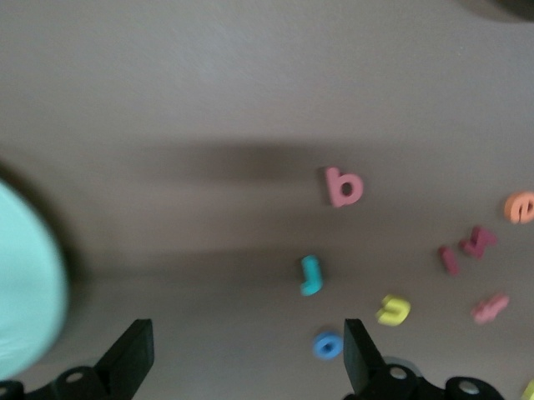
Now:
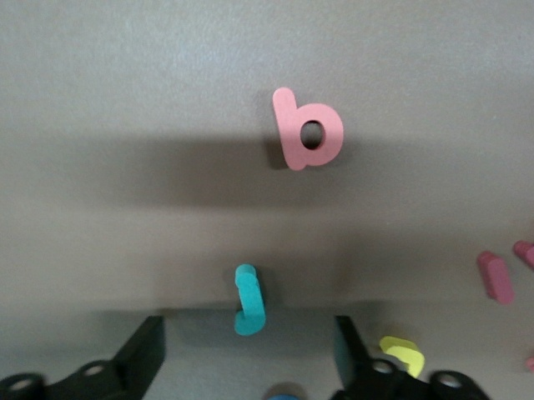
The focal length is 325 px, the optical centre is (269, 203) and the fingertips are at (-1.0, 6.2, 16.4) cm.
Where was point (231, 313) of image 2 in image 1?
[298, 282]
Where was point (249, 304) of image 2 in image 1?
[310, 278]
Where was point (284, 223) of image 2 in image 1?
[331, 232]
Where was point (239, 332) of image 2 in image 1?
[302, 294]
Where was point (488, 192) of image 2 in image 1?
[442, 212]
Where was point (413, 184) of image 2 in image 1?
[400, 210]
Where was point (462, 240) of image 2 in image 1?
[429, 239]
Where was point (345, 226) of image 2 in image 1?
[364, 233]
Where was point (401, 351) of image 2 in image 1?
[397, 301]
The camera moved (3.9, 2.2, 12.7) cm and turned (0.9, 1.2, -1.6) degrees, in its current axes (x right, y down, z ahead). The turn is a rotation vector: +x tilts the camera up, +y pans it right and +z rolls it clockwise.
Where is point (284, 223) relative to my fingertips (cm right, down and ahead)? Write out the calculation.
Match in image 1: (331, 232)
Lens distortion: small
With the camera's turn undone = (331, 232) rotated by (-0.9, -1.2, 1.6) degrees = (323, 239)
Shift in x = 323 - 284 = 39 px
Pixels from centre = 323 - 269 = 54 px
Depth = (focal length · move right - pixels from centre · move ahead) / shift = (325 · 3.9 - 54 · 12.7) / 39 = (1267.5 - 685.8) / 39 = 581.7 / 39 = 14.9 cm
Right of the camera = (x - centre x) · depth / focal length = (284 - 269) · 14.9 / 325 = 0.7 cm
Down from the camera = (y - centre y) · depth / focal length = (223 - 203) · 14.9 / 325 = 0.9 cm
Offset = (right, down, depth) - fingertips = (0.7, 0.9, 14.9) - (-1.0, 6.2, 16.4) = (1.7, -5.3, -1.5) cm
Between the fingers? no
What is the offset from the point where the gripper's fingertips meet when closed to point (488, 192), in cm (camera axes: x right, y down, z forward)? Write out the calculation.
Match in image 1: (442, 212)
Lens distortion: small
With the camera's turn undone = (442, 212) rotated by (-0.9, -1.2, 1.6) degrees = (433, 222)
Shift in x = 433 - 488 = -55 px
Pixels from centre = 433 - 269 = 164 px
Depth = (focal length · move right - pixels from centre · move ahead) / shift = (325 · 3.9 - 164 · 12.7) / (-55) = (1267.5 - 2082.8) / (-55) = -815.3 / (-55) = 14.8 cm
Right of the camera = (x - centre x) · depth / focal length = (488 - 269) · 14.8 / 325 = 10.0 cm
Down from the camera = (y - centre y) · depth / focal length = (192 - 203) · 14.8 / 325 = -0.5 cm
Offset = (right, down, depth) - fingertips = (10.0, -0.5, 14.8) - (-1.0, 6.2, 16.4) = (11.0, -6.7, -1.6) cm
Between the fingers? no
